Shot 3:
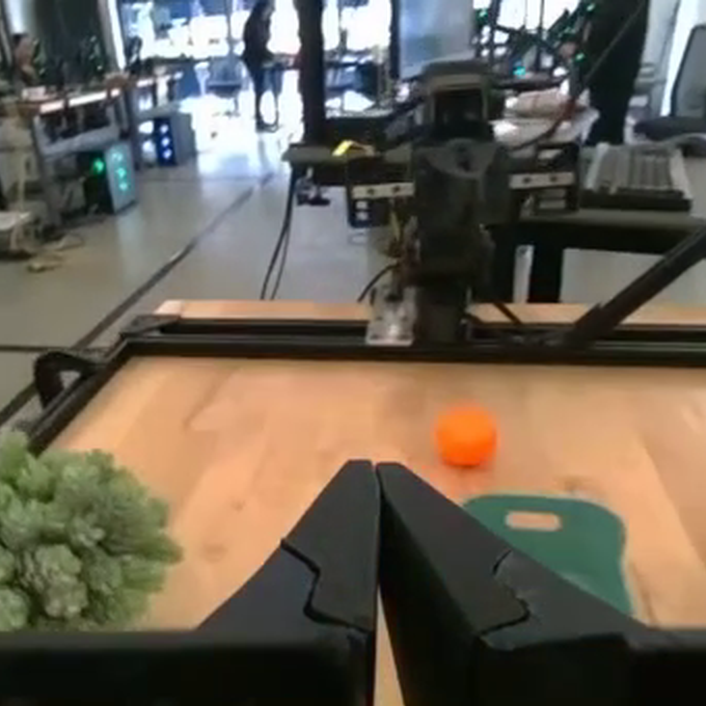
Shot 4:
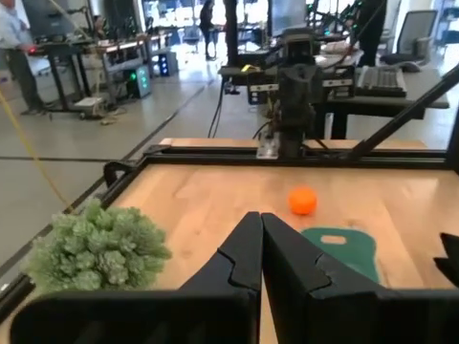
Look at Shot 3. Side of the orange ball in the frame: right.
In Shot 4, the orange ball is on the right.
